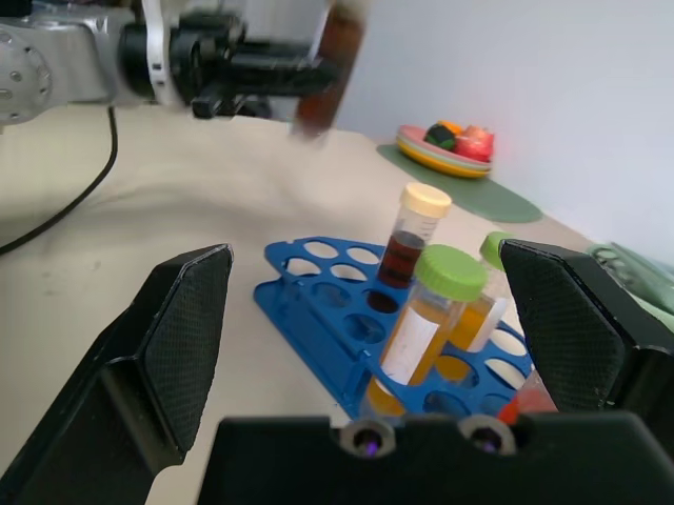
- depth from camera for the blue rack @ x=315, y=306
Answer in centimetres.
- Maybe 26.1cm.
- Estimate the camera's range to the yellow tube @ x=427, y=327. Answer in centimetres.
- Looks like 20.4cm.
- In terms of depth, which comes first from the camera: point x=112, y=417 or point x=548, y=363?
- Point x=112, y=417.
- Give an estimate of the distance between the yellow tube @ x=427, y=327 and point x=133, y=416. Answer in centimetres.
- 16.1cm or so.
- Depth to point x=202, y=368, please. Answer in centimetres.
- 8.1cm from the camera.
